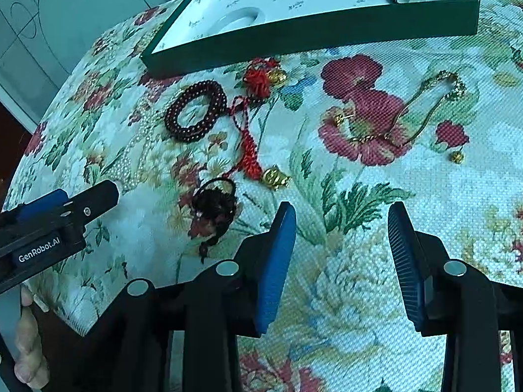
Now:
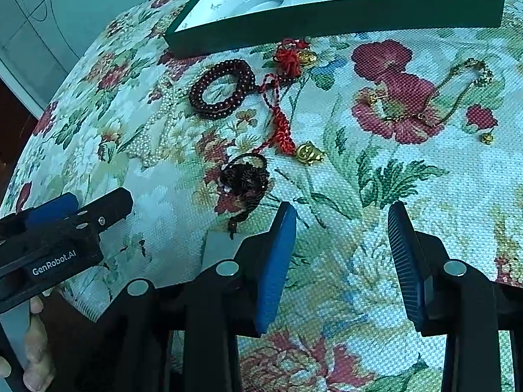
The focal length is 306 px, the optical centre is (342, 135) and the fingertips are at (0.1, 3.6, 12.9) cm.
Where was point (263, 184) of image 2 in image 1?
[231, 209]
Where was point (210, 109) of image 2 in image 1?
[183, 132]
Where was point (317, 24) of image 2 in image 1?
[293, 39]
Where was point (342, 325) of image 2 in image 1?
[307, 349]
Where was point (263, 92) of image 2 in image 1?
[233, 114]
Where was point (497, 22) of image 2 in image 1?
[473, 29]
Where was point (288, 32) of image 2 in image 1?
[264, 48]
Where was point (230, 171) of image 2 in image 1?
[201, 196]
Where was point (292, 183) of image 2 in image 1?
[259, 207]
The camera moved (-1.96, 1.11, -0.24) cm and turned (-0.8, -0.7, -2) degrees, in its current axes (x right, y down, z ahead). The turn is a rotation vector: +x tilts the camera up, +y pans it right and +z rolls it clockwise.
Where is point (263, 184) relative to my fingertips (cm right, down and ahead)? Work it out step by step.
In image 1: (231, 209)
Lens distortion: too large to triangulate
Estimated depth ≈ 17.7 cm
Right of the camera ≈ -4.7 cm
Down from the camera ≈ 3.0 cm
From the fingertips = (right, down, depth) - fingertips = (-4.7, 3.0, 17.7) - (0.1, 3.6, 12.9) = (-4.8, -0.6, 4.8) cm
If I closed now, would that point be between the fingertips? no
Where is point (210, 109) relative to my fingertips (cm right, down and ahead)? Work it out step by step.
In image 1: (183, 132)
Lens distortion: too large to triangulate
Estimated depth ≈ 21.9 cm
Right of the camera ≈ -10.2 cm
Down from the camera ≈ -2.0 cm
From the fingertips = (right, down, depth) - fingertips = (-10.2, -2.0, 21.9) - (0.1, 3.6, 12.9) = (-10.3, -5.6, 9.0) cm
If I closed now, would that point be between the fingertips? no
